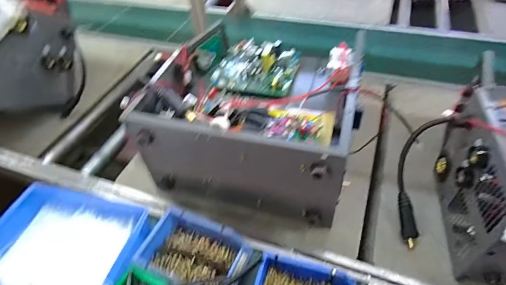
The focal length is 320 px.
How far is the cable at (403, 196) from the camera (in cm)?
63.3
